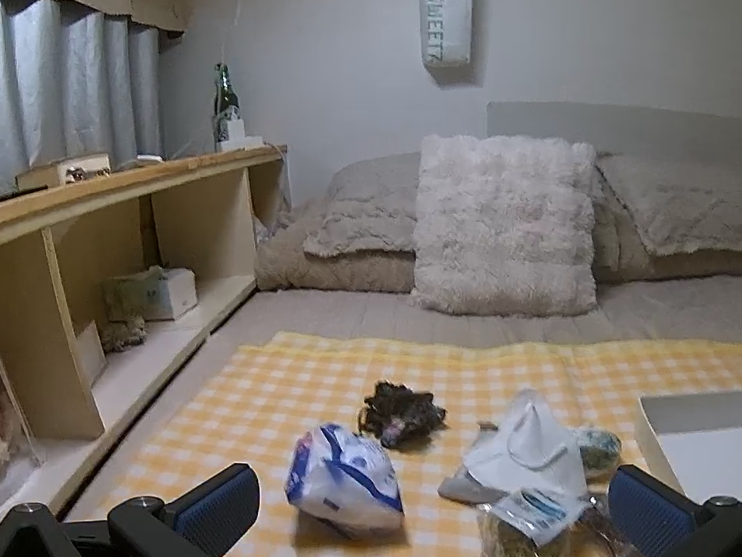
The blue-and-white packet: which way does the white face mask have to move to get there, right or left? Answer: Left
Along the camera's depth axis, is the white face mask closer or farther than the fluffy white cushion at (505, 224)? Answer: Closer
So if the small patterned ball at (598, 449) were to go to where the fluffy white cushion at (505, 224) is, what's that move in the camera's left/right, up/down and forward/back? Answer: Left by 30 mm, up by 329 mm and forward by 462 mm
